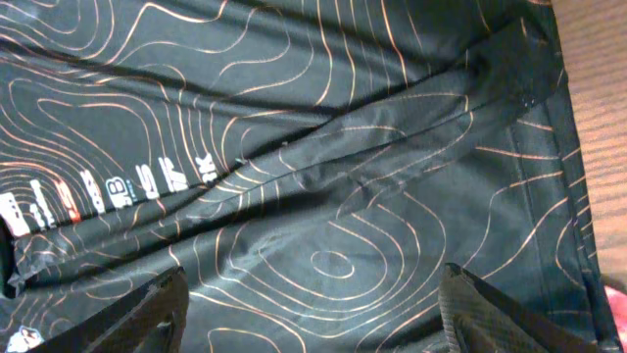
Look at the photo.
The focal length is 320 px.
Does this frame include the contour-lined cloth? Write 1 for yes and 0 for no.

1

